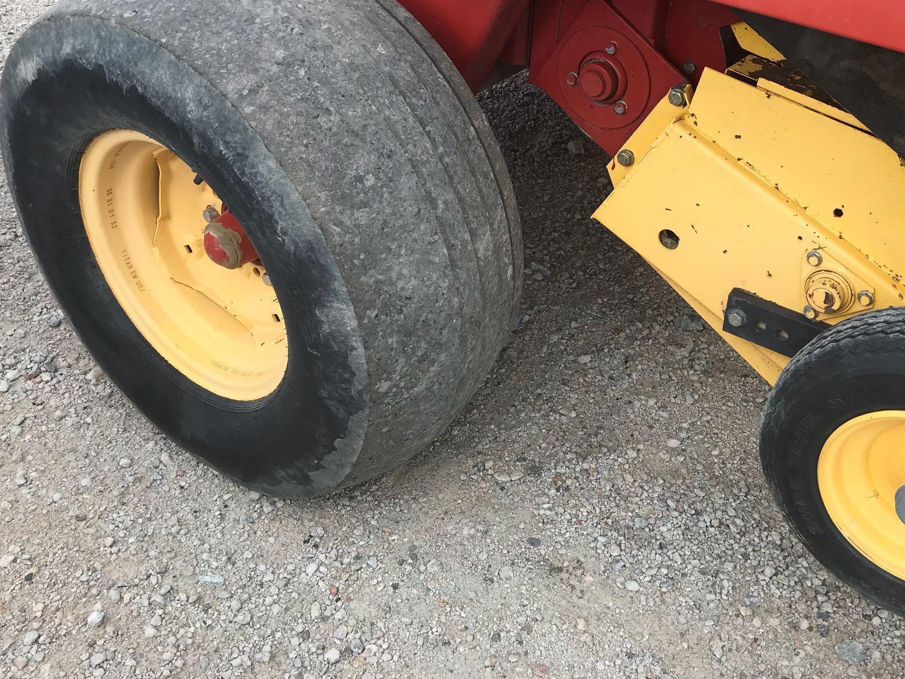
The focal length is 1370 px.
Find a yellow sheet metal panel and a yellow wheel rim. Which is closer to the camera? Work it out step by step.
Yellow sheet metal panel: at (790, 211), depth ~ 165.6 cm
Yellow wheel rim: at (176, 269), depth ~ 196.2 cm
Compare the depths: 165.6 < 196.2
Closer: yellow sheet metal panel
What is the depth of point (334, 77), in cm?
156.0
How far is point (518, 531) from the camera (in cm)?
185.6
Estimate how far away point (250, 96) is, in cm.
153.8
